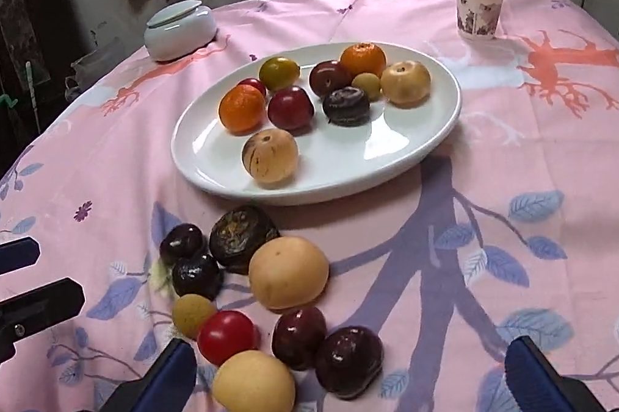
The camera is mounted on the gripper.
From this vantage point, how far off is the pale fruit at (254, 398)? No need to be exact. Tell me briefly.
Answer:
Maybe 15 cm.
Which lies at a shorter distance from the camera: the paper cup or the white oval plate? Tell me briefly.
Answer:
It's the white oval plate.
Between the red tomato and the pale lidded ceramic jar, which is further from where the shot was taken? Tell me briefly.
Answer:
Farther: the pale lidded ceramic jar
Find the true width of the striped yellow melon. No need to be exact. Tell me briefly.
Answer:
About 4 cm, judging by the image.
